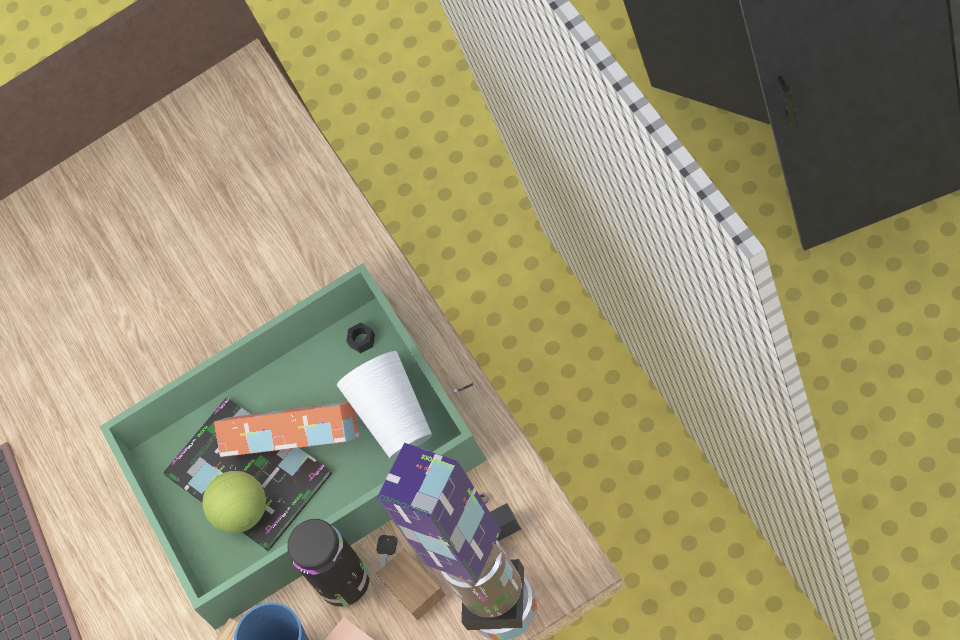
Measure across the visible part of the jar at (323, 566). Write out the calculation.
Real size ≈ 6.4 cm
Endpoints: (307, 580), (348, 545)
Apparent size = sqrt((348 - 307)^2 + (580 - 545)^2) = 54 px
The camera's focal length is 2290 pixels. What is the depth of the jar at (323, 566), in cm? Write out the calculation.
Distance = focal length * real size / apparent size = 2290 * 6.4 / 54 = 271.4 cm
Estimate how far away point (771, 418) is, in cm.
282.7
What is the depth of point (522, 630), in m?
2.748
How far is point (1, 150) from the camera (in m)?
3.174
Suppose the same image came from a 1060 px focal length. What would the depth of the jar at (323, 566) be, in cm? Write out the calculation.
Distance = focal length * real size / apparent size = 1060 * 6.4 / 54 = 125.6 cm
